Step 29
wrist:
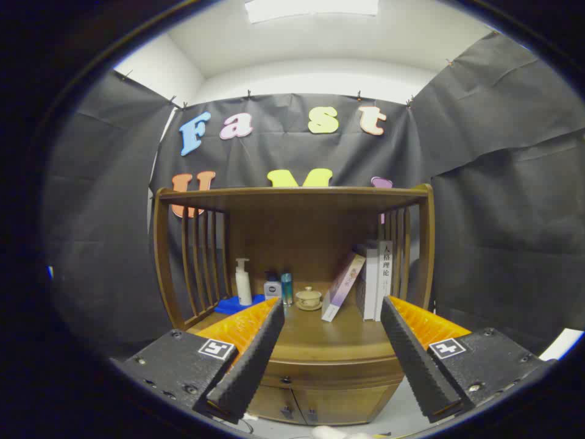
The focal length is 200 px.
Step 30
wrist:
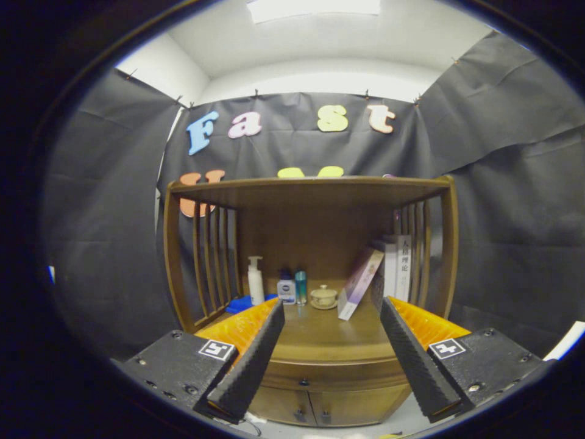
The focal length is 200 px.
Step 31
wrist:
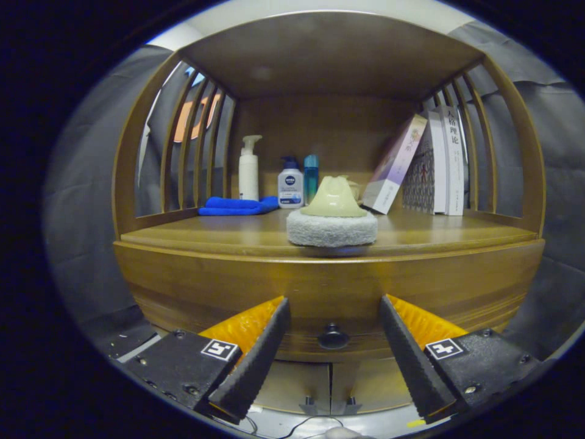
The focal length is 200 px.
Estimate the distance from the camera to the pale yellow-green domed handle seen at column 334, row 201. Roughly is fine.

approximately 0.14 metres

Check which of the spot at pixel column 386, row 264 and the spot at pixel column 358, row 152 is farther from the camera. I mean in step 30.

the spot at pixel column 358, row 152

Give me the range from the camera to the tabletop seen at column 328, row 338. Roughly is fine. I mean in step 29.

approximately 0.38 metres

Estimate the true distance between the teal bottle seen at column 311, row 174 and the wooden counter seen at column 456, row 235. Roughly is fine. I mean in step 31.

approximately 0.34 metres

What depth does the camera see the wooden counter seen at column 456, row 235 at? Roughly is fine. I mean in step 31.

approximately 0.14 metres

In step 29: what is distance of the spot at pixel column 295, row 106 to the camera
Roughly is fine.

approximately 1.10 metres

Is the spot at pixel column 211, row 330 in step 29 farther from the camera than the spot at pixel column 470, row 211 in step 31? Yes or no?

no

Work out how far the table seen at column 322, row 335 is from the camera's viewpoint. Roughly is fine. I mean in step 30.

approximately 0.38 metres

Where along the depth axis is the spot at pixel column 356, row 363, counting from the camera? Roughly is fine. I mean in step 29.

approximately 0.26 metres

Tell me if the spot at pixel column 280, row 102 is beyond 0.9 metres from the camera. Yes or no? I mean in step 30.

yes

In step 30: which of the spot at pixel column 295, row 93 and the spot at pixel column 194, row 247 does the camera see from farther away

the spot at pixel column 295, row 93

